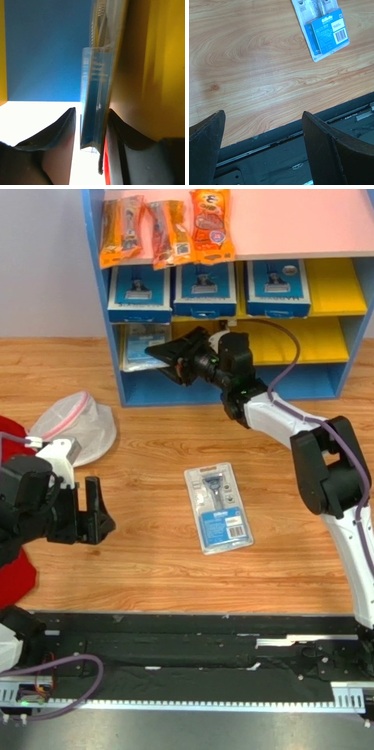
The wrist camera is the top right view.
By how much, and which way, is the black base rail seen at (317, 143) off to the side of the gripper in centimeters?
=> Right: 3.4 cm.
